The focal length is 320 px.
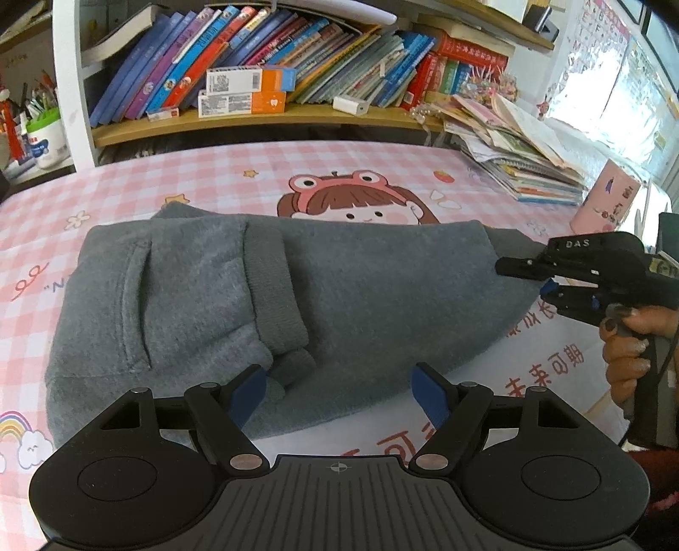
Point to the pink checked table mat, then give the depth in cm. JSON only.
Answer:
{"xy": [127, 186], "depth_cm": 34.6}

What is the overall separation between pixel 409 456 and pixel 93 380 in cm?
20.7

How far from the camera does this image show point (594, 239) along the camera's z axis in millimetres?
170

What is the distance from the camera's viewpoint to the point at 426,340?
0.245 m

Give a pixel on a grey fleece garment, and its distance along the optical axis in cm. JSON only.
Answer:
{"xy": [361, 297], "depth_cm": 25.6}

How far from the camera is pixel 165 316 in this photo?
168 millimetres

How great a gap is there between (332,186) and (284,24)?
12.75 inches

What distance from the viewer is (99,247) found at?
0.187 meters

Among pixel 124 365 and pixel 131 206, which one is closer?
pixel 124 365

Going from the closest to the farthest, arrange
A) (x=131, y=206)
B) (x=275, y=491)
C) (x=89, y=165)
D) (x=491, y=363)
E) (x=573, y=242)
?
(x=275, y=491) → (x=573, y=242) → (x=491, y=363) → (x=131, y=206) → (x=89, y=165)

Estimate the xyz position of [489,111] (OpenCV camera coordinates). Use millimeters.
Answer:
(304, -369, 513)

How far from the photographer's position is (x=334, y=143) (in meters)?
0.498

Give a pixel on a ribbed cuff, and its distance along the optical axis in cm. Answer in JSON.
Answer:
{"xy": [276, 292], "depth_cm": 20.2}

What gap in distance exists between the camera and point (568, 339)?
0.942 feet

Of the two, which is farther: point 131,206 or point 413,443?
point 131,206

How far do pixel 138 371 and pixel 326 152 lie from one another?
1.402ft

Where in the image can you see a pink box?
(607,198)

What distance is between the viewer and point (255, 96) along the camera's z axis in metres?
0.429

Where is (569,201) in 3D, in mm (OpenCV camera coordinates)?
(505, -200, 540)

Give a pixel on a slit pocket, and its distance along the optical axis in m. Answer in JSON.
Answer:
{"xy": [136, 305], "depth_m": 0.160}

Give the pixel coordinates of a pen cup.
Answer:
(46, 140)

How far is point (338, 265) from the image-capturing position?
26.9 cm

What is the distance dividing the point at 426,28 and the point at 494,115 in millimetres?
259
